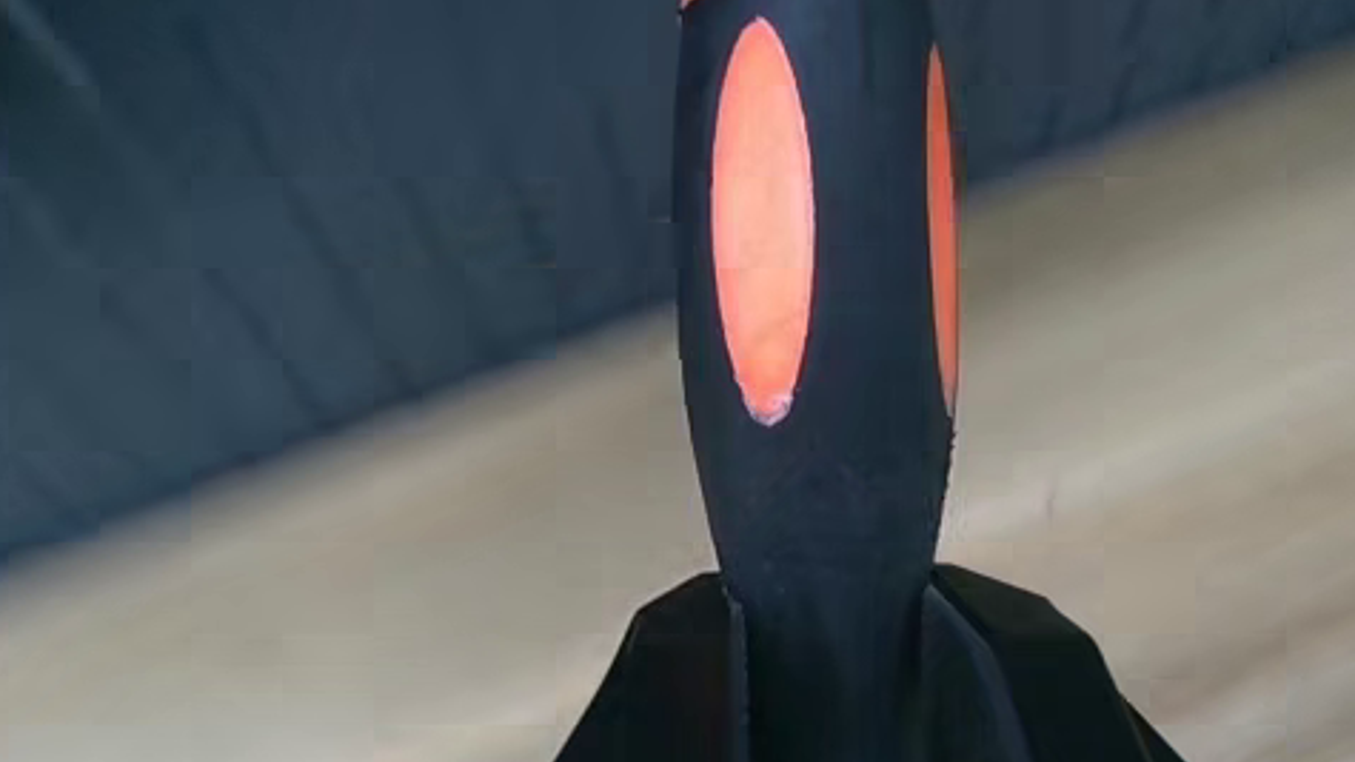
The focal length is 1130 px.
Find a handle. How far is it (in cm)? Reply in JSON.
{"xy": [811, 104], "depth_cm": 8.4}
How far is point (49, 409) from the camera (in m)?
0.278
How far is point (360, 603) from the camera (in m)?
0.281
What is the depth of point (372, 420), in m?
0.314
